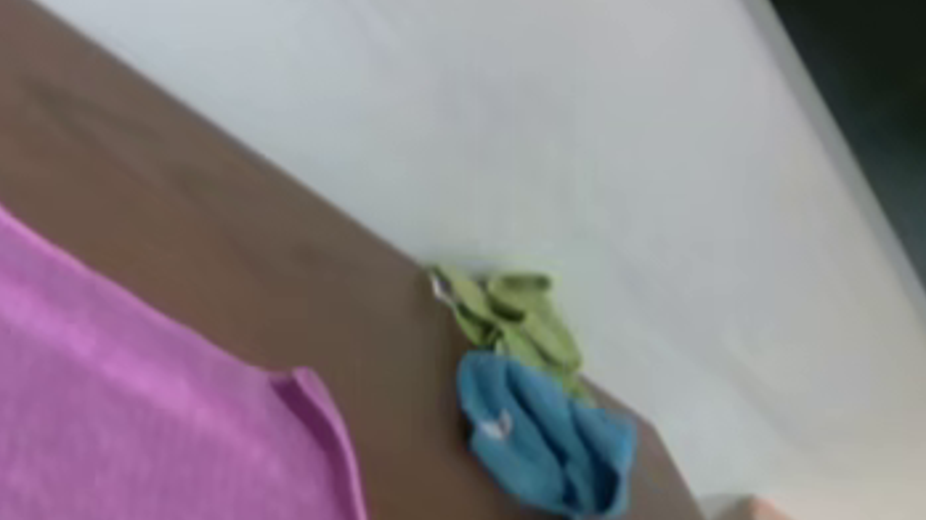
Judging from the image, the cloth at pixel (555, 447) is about 16cm long.
